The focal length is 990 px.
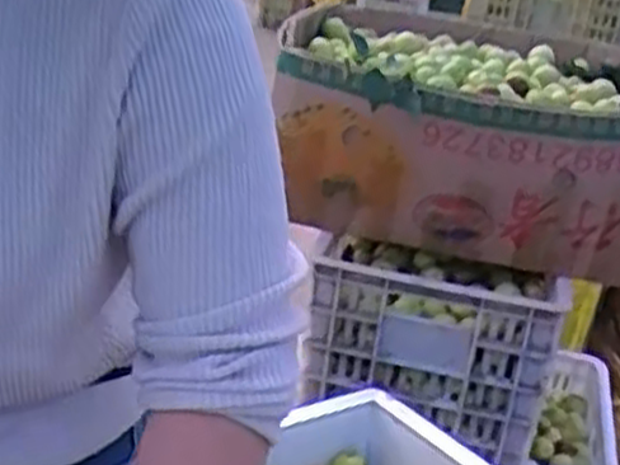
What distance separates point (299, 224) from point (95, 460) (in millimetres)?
484

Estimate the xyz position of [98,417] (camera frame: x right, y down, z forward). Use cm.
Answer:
(-15.8, 13.8, 73.9)

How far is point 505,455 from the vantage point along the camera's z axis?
47.72 inches

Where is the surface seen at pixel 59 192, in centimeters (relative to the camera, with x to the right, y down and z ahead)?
(-14.1, -2.2, 55.3)

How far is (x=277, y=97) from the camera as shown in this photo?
1.147 metres

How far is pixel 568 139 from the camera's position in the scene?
3.519 ft

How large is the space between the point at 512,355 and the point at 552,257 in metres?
0.124

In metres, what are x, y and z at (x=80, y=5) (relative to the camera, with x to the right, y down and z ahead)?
(-0.119, -0.118, 0.512)

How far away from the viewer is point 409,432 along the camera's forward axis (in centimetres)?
93.2

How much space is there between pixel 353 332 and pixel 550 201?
281mm

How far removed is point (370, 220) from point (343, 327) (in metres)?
0.133

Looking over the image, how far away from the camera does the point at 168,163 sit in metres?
0.527

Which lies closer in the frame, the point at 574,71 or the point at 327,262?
the point at 327,262

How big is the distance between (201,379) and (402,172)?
596mm

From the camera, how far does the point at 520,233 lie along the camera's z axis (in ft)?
3.782

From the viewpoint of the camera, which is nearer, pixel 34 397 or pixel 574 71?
pixel 34 397

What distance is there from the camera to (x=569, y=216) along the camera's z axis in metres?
1.125

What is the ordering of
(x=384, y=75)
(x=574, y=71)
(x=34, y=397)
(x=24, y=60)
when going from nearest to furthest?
(x=24, y=60), (x=34, y=397), (x=384, y=75), (x=574, y=71)

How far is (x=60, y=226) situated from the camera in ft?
1.856

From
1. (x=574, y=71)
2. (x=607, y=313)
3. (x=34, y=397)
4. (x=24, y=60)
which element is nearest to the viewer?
(x=24, y=60)

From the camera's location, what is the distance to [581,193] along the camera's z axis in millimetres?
1108

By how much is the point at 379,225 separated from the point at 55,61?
71.7 cm

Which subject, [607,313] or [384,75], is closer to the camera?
[384,75]
